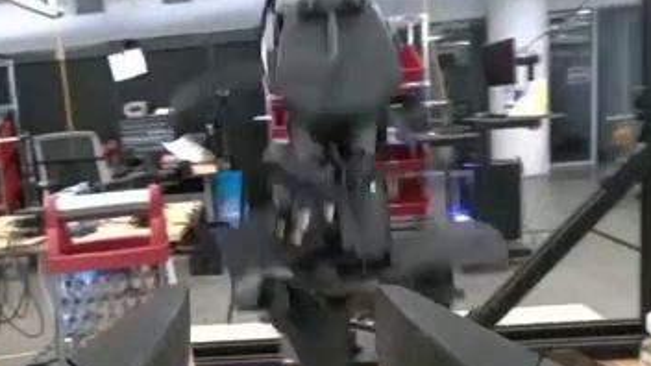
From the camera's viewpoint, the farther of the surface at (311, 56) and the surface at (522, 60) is the surface at (522, 60).
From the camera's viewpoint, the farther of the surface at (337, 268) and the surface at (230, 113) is the surface at (230, 113).
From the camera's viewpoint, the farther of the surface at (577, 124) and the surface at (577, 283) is the surface at (577, 124).
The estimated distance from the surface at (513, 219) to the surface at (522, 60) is 137 cm.
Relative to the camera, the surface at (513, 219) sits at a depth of 383 cm.
